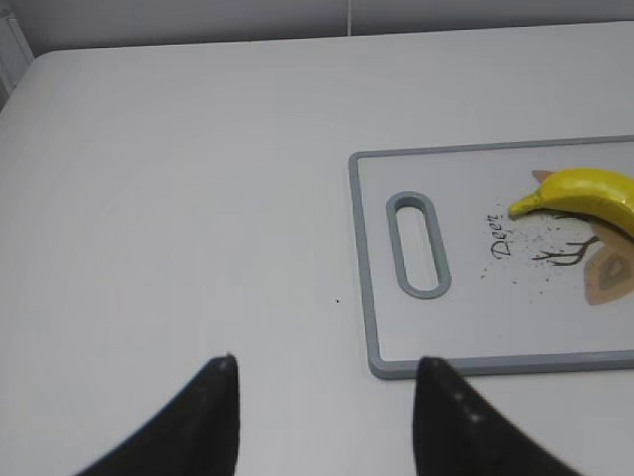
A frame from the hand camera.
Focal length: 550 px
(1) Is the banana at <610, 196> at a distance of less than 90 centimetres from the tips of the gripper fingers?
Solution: Yes.
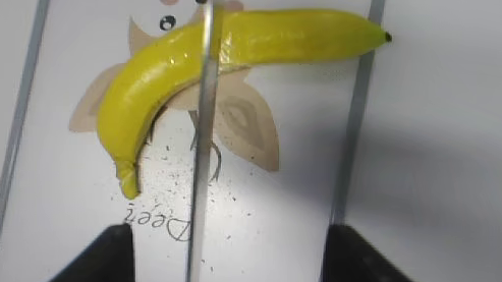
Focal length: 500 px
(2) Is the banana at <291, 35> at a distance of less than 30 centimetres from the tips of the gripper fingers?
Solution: Yes.
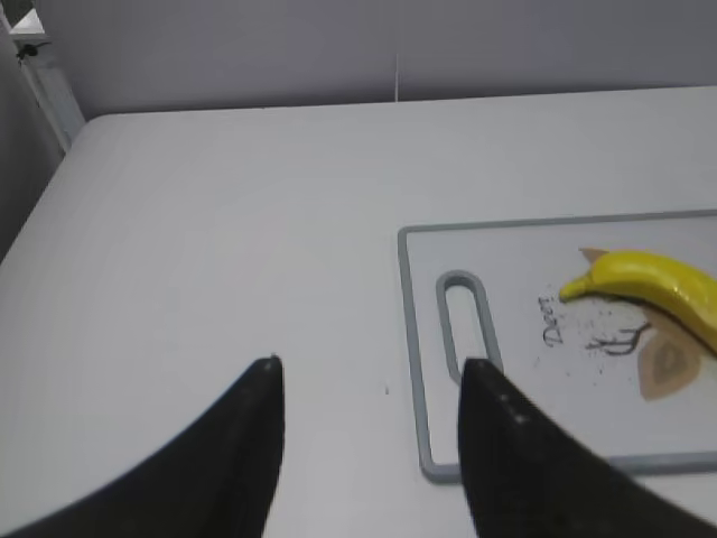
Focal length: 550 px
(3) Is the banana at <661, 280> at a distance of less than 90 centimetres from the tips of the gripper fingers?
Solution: Yes.
